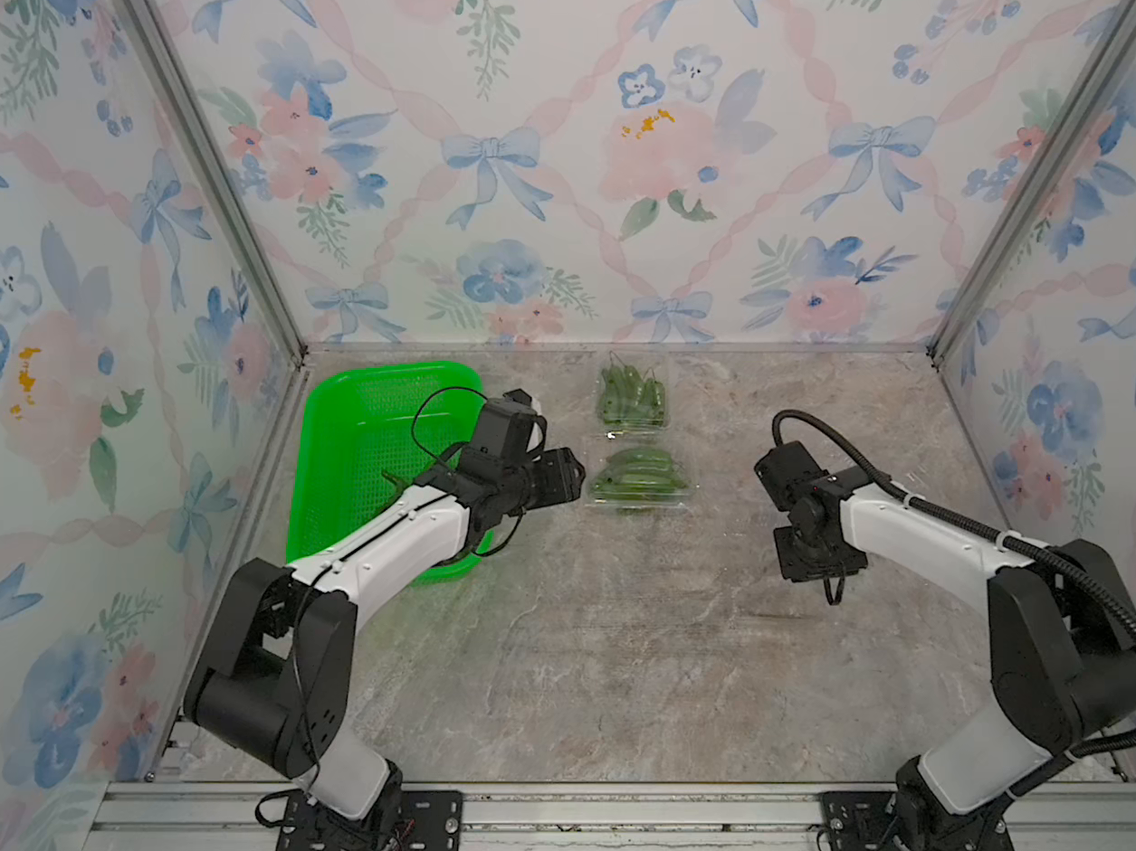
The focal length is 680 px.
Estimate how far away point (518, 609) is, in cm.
92.6
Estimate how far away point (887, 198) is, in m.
1.040
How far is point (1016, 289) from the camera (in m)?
1.069
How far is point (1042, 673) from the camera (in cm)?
46.7
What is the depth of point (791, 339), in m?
1.265
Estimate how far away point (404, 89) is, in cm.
91.3
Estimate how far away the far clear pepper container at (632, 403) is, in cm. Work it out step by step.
Actual size ≈ 12.8 cm
Edge pixels: (594, 395), (671, 411)
Size in the image = √((671 − 594)² + (411 − 395)²) = 79 px
Depth = focal length × actual size / size in the image = 680 × 12.8 / 79 = 110.2 cm
